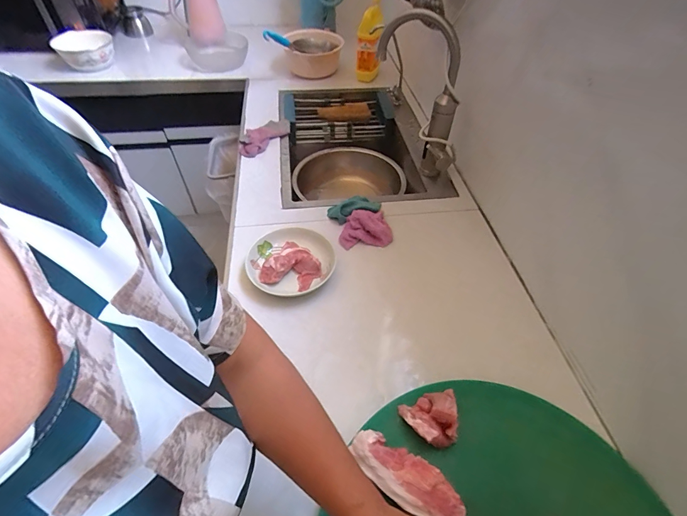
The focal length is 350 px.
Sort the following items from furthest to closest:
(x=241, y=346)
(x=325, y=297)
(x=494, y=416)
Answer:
(x=325, y=297)
(x=494, y=416)
(x=241, y=346)

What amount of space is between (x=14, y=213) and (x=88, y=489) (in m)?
0.130

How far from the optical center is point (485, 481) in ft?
1.552

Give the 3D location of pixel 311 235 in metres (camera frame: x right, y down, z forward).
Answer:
(-0.070, -0.049, 0.778)

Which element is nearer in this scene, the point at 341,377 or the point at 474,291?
the point at 341,377

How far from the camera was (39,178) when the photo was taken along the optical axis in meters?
0.173

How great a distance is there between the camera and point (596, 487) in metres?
0.451

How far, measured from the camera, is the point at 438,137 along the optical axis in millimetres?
881

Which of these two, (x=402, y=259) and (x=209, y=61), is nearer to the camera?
(x=402, y=259)

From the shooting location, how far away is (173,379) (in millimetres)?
221

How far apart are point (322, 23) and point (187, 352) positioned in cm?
166.5

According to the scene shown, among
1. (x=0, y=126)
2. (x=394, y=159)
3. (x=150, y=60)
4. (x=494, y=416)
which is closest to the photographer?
(x=0, y=126)

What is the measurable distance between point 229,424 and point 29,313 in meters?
0.155

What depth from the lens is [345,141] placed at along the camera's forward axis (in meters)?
1.233

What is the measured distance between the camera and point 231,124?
1.414 meters

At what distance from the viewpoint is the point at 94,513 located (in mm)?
163

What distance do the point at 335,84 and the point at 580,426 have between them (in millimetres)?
1296

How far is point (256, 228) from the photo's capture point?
0.819m

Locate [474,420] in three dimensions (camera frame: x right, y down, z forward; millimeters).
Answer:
(195, 241, 527)

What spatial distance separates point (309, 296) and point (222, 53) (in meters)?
1.251

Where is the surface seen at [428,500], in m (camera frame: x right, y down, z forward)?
(0.100, 0.288, 0.421)

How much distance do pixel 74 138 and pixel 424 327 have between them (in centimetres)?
58.6

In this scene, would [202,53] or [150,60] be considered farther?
[150,60]
